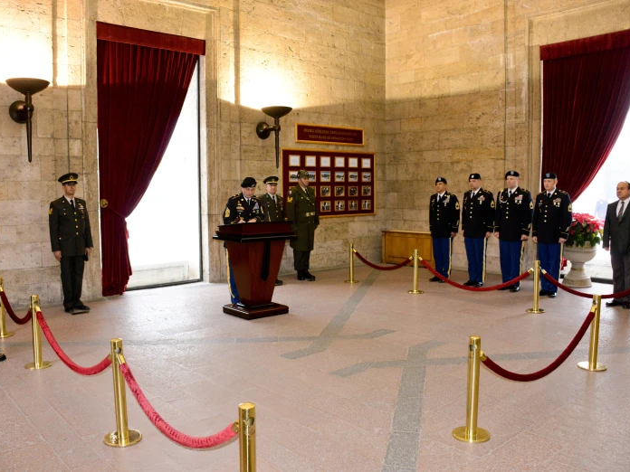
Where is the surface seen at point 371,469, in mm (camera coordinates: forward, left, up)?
(3156, -307, -1270)

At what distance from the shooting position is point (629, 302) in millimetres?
7155

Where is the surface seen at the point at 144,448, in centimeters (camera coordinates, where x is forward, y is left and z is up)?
(346, 102, -127)

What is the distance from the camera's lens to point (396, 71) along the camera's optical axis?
11464mm

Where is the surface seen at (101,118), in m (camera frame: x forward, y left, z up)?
(7.95, 2.94, 1.62)

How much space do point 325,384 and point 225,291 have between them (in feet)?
14.0

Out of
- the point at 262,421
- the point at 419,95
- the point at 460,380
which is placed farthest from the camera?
the point at 419,95

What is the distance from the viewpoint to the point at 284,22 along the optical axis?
390 inches

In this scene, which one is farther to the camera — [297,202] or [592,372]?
[297,202]

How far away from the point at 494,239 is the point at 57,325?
7.19 m

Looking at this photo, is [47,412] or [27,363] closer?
[47,412]

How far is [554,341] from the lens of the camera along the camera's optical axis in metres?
5.76

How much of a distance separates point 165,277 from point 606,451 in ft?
23.0

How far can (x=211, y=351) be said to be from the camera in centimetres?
544

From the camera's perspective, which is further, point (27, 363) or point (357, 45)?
point (357, 45)

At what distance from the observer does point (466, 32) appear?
10.2 meters

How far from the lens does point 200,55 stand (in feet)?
29.6

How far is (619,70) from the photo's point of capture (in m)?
8.61

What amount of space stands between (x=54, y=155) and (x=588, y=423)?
266 inches

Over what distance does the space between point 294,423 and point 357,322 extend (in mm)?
2900

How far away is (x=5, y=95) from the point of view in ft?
23.3

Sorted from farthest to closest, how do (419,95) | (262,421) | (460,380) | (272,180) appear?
(419,95), (272,180), (460,380), (262,421)

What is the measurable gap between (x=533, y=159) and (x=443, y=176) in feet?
5.78
